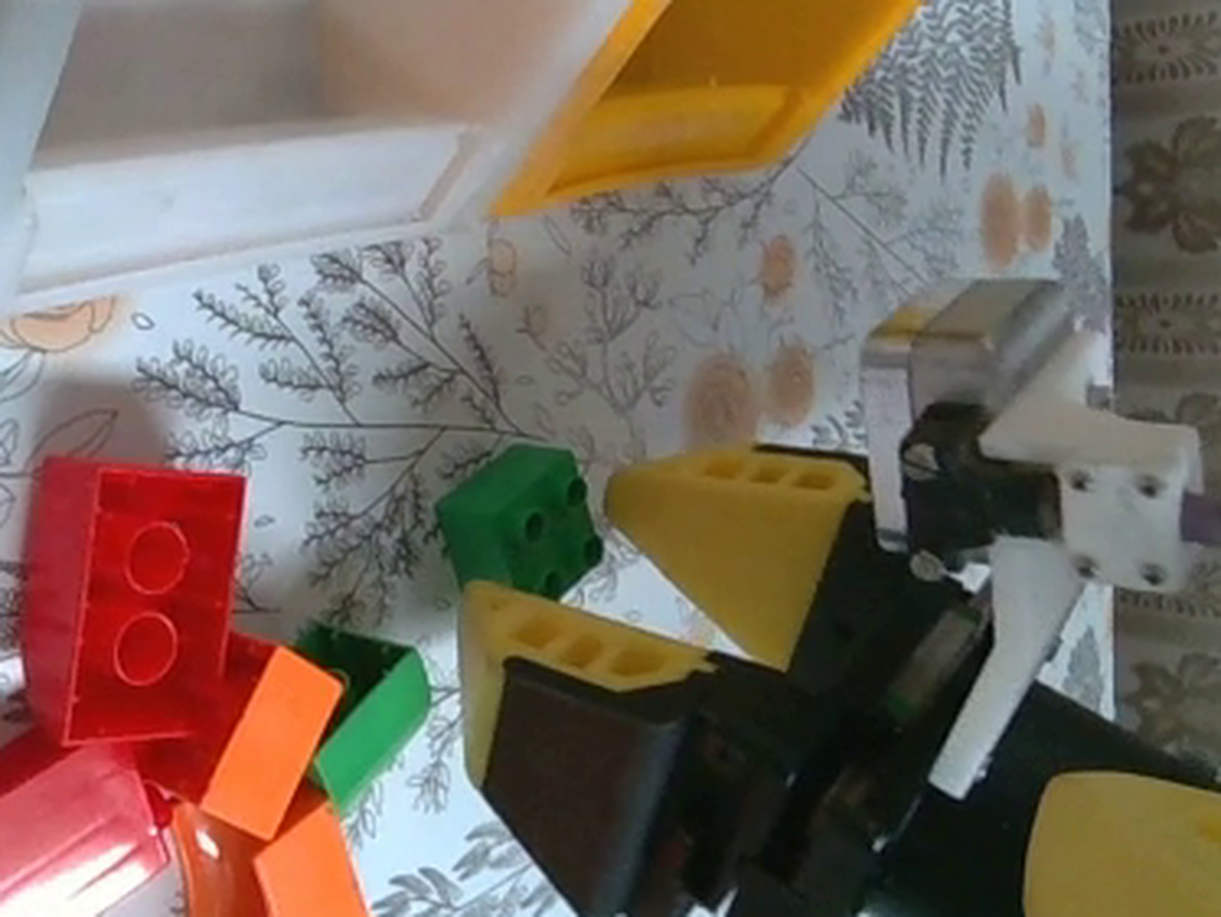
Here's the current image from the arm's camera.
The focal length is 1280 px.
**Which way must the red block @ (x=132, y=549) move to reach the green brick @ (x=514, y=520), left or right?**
Right.

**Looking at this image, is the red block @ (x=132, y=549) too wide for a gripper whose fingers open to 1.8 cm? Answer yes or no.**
Yes.

